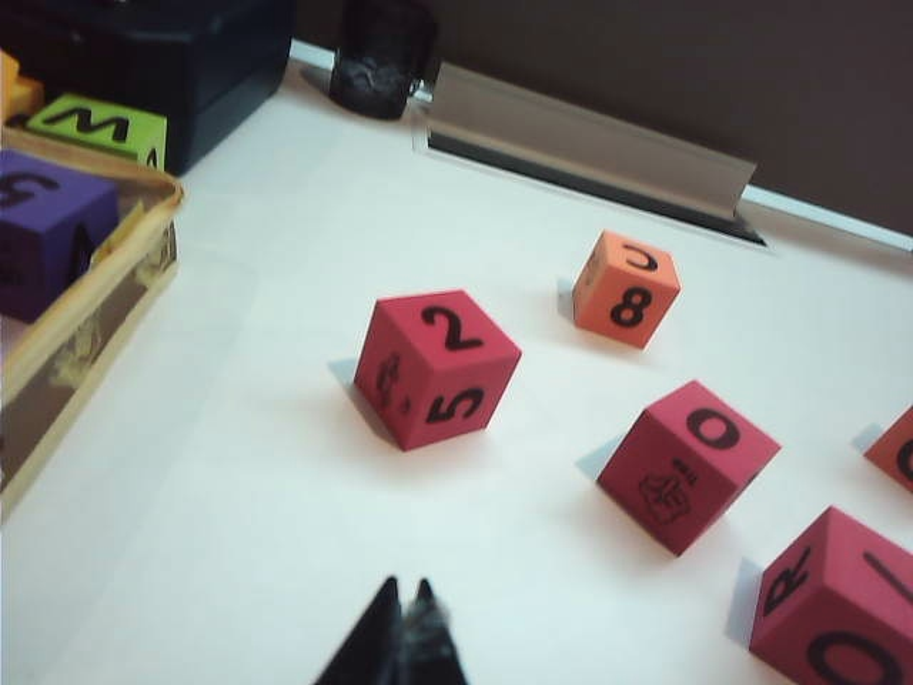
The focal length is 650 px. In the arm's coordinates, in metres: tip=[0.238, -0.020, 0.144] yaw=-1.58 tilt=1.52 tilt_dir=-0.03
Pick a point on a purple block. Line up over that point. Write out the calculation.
Purple block: pixel (50, 229)
Going straight down, the gripper lands: below the picture
Gap right in the picture ≈ -0.147 m
Gap up in the picture ≈ 0.180 m
Picture right, in the arm's axes = (cos(yaw), sin(yaw)) = (cos(-1.58), sin(-1.58)) = (-0.009, -1.000)
Picture up, in the arm's axes = (-sin(yaw), cos(yaw)) = (1.000, -0.009)
Move = gap right · picture right + gap up · picture up = -0.147 · (-0.009, -1.000) + 0.180 · (1.000, -0.009) = (0.181, 0.145) m
Goal = tip + move = (0.238, -0.020) + (0.181, 0.145) = (0.419, 0.125) m
Length of the move = √(0.181² + 0.145²) = 0.232 m
Lined up before the move (within 0.02 m)? 0.232 ≥ 0.02, so no
